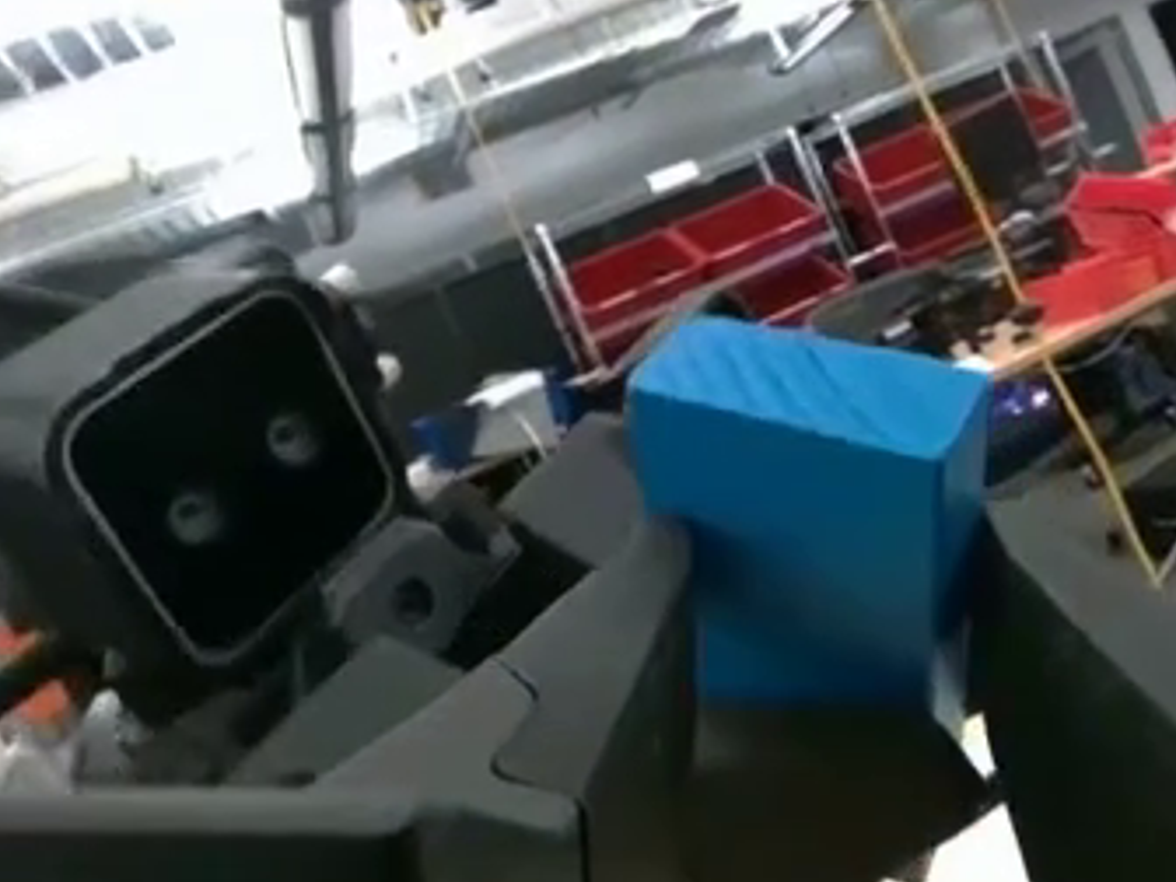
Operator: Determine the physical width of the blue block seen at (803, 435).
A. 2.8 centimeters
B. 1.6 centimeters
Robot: A
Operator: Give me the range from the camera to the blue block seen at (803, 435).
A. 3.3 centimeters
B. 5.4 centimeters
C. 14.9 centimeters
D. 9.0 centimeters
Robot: D
